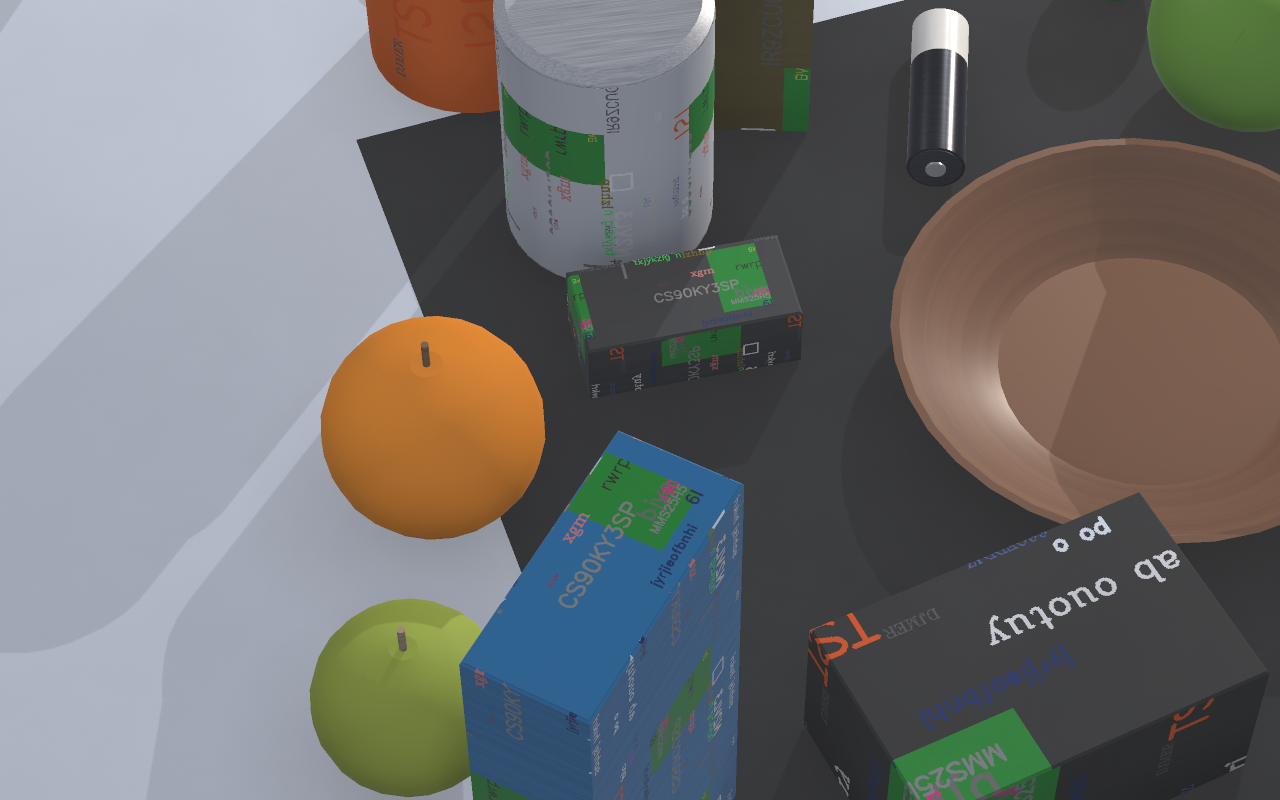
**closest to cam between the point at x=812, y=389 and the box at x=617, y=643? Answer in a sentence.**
Of the two, the point at x=812, y=389 and the box at x=617, y=643, the one nearest the camera is the box at x=617, y=643.

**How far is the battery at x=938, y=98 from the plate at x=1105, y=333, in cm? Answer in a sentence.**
Measured in 3D, the distance from the battery at x=938, y=98 to the plate at x=1105, y=333 is 11.1 centimetres.

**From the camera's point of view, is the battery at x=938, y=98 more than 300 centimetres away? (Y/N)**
N.

